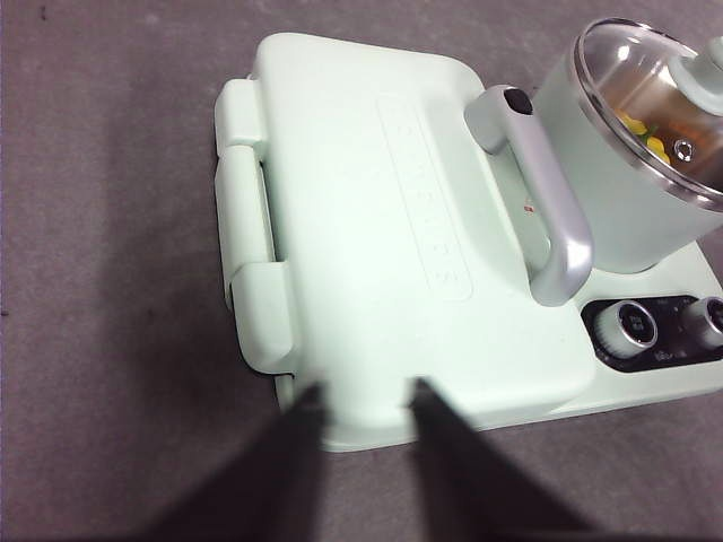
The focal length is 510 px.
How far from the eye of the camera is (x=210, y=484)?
0.08 m

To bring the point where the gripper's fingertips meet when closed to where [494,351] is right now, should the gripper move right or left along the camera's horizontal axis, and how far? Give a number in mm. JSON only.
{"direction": "right", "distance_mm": 62}

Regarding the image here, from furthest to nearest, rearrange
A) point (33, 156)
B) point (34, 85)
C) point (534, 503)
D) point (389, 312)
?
point (34, 85)
point (33, 156)
point (389, 312)
point (534, 503)

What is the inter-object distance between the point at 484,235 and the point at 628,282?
0.15 m

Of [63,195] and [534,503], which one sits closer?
[534,503]

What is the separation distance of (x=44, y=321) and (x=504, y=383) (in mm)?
247

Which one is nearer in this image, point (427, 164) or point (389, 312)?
point (389, 312)

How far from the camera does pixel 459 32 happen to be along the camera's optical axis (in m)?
0.56

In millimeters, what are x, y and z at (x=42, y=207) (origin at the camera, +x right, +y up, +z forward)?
(-198, 39, 312)

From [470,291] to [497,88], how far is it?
13.4cm

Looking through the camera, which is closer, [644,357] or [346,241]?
[346,241]

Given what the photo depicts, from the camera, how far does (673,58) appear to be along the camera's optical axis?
0.33 m

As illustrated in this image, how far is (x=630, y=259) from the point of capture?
1.187 ft

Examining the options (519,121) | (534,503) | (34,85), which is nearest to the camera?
(534,503)

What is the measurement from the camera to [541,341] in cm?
27.4

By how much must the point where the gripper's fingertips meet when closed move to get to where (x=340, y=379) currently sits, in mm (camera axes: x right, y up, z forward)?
(-14, -18, 104)

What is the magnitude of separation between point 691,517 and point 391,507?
0.740ft

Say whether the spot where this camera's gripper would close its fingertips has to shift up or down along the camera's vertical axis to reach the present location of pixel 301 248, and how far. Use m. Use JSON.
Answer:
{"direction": "up", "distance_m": 0.041}

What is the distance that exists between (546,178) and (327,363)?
0.16m

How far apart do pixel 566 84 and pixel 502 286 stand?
14.5 centimetres

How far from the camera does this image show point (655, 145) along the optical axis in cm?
37.6

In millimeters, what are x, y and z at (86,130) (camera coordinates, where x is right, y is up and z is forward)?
(-191, 95, 348)

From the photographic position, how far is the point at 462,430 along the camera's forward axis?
93 mm

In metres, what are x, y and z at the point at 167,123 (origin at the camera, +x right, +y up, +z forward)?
(-0.147, 0.107, 0.374)

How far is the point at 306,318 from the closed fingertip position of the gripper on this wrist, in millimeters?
119

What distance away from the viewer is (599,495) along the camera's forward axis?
13.55 inches

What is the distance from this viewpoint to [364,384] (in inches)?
9.02
